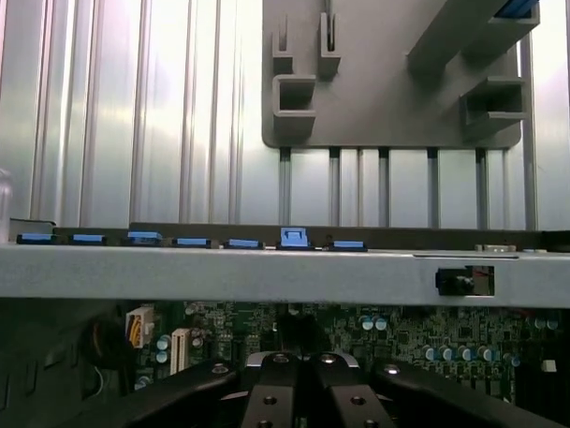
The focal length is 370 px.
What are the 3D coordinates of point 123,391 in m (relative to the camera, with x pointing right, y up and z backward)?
(-0.113, -0.124, -0.252)

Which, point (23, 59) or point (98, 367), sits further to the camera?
point (23, 59)

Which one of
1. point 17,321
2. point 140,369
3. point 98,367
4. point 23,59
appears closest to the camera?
point 17,321

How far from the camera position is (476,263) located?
123mm

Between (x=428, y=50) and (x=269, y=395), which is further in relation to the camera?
(x=428, y=50)

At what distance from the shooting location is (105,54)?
0.295m

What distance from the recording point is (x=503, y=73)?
0.300 meters

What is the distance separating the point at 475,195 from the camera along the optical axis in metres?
0.297

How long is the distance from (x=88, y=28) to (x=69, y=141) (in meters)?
0.095

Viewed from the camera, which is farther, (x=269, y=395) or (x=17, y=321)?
(x=17, y=321)

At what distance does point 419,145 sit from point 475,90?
55 mm

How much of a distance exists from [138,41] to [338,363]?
0.297 m

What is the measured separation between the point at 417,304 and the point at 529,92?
10.89 inches

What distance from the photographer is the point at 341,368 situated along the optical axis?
10.3 cm

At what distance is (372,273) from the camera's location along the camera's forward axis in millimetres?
121

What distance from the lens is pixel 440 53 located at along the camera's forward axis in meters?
0.272

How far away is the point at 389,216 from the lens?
29.3 cm

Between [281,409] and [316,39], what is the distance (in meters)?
0.285

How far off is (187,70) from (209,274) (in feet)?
0.752

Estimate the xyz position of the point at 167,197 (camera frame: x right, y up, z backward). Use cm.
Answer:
(-9.2, 1.3, -28.8)

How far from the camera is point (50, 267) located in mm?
119

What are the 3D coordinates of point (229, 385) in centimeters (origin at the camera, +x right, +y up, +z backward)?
(-1.5, -4.5, -9.6)

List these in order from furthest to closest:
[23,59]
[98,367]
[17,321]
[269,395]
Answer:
[23,59], [98,367], [17,321], [269,395]
